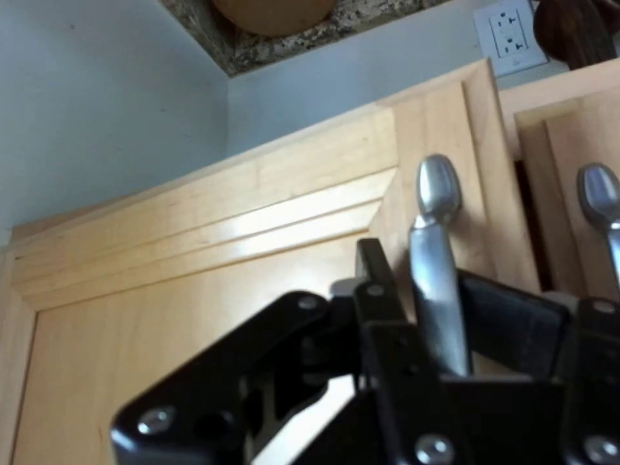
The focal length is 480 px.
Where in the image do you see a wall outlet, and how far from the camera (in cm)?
[509,34], 60.1 cm

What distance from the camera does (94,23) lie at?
0.52m

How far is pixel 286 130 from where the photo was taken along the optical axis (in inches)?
27.61

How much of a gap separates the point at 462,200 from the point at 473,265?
25 millimetres

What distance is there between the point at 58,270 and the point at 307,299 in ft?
0.81

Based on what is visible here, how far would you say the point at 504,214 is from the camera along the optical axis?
6.51 inches

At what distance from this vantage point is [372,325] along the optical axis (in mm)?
104

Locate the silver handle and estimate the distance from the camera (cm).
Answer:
[434, 272], 14.7 cm

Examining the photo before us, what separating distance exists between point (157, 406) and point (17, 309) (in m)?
0.29

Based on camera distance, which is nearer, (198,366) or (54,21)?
(198,366)

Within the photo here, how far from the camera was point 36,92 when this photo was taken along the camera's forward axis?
436mm

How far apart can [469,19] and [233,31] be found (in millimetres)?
352

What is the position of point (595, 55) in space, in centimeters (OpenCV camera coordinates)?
(29.2, -18.1, 48.2)

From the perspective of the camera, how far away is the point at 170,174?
1.942 feet

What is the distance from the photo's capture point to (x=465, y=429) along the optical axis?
0.08 meters

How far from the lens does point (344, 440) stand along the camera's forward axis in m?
0.08

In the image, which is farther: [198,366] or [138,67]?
[138,67]

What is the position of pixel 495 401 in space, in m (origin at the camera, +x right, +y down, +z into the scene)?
(0.035, 0.032, 0.090)

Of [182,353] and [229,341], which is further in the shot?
[182,353]
